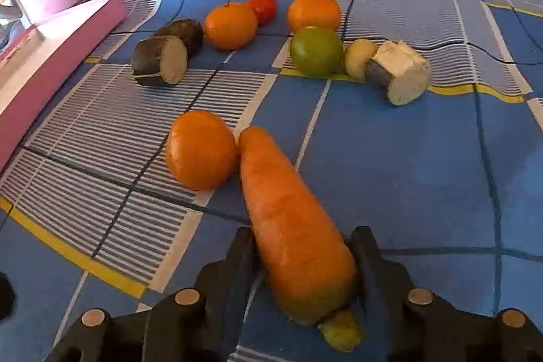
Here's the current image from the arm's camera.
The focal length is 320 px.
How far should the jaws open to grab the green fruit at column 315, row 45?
32 mm

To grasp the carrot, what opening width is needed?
25 mm

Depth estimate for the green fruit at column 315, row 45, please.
183 mm

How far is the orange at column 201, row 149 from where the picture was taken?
134 mm

